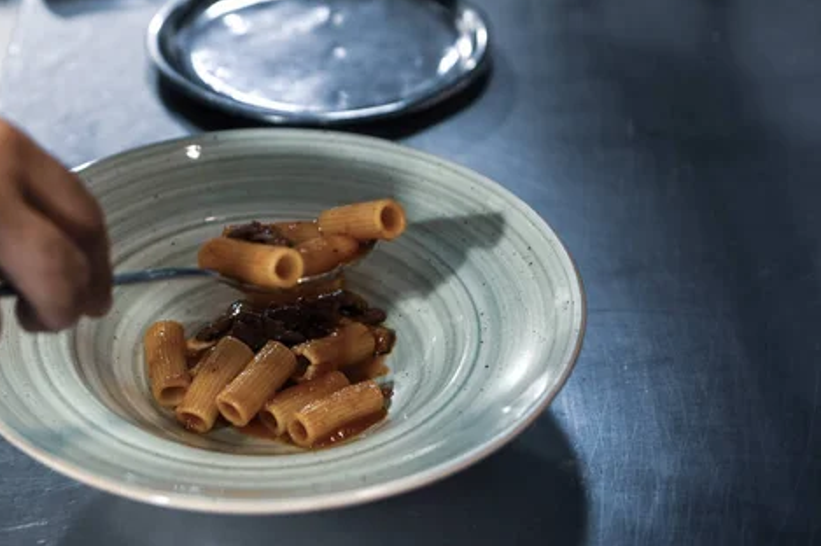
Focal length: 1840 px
The distance separating the ceramic plate located at [429, 287] and the metal lid located at [321, 48] is roughly 0.26 m.
In the comparison between the metal lid located at [321, 48] and the ceramic plate located at [429, 287], the closer to the camera is the ceramic plate.
